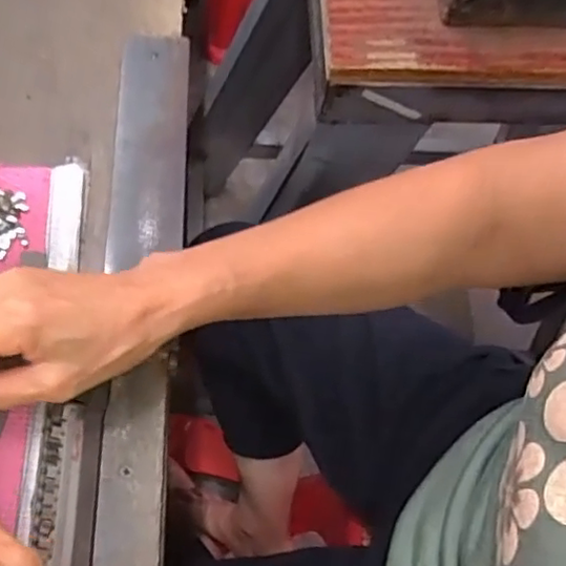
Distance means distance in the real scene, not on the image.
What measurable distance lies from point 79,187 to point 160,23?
0.526 ft

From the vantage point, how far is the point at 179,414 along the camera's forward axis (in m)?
1.067

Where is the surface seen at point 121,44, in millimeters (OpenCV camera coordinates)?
(-123, -177, 495)

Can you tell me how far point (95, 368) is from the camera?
12.67 inches

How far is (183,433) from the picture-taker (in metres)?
1.025

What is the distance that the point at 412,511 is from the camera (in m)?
0.465

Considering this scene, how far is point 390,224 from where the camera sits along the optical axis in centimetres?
38.3

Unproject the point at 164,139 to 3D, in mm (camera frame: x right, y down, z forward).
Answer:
(-85, -100, 465)

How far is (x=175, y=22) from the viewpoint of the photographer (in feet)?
1.697

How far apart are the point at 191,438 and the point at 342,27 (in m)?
0.662

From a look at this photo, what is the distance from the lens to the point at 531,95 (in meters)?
0.615

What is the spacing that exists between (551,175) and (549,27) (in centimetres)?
29.8

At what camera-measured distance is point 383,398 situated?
593 mm

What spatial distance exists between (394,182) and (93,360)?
7.90 inches

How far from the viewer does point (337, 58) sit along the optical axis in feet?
1.853

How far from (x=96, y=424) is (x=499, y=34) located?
46.1cm

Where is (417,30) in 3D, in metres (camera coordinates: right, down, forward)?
(0.101, -0.202, 0.593)

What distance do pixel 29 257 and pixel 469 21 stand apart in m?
0.410
